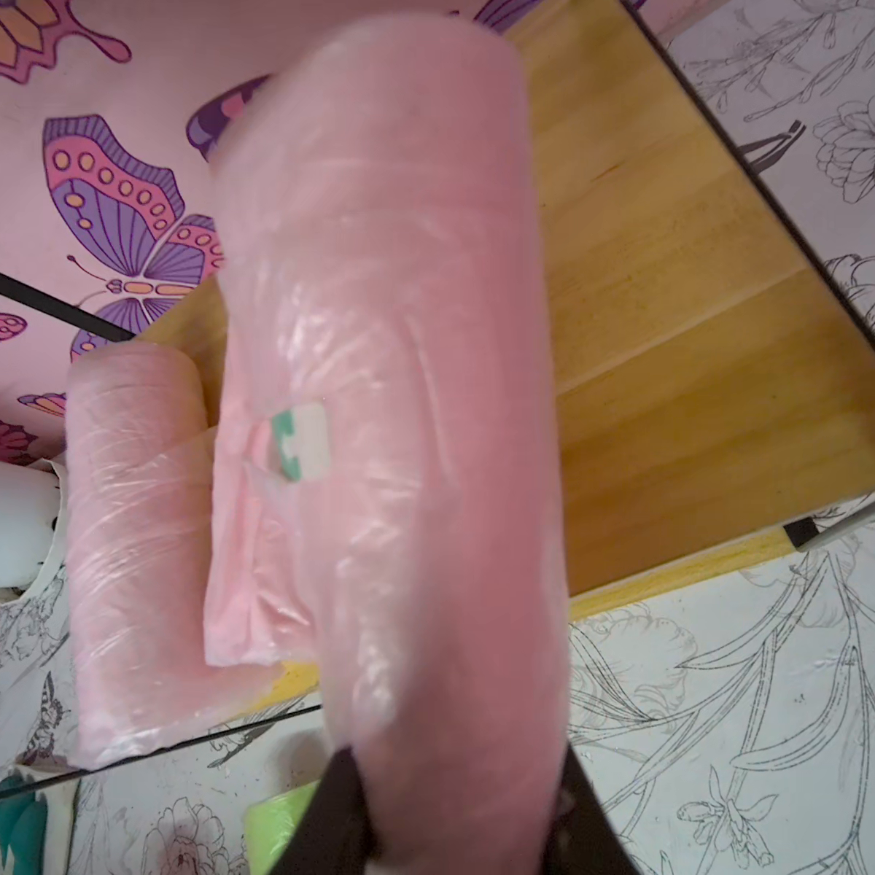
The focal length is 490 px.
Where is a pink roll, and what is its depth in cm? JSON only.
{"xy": [149, 690], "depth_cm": 13.8}
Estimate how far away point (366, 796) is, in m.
0.059
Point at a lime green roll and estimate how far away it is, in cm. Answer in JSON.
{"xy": [270, 818], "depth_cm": 31.2}
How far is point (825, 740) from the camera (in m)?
0.232
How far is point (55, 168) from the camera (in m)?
0.381
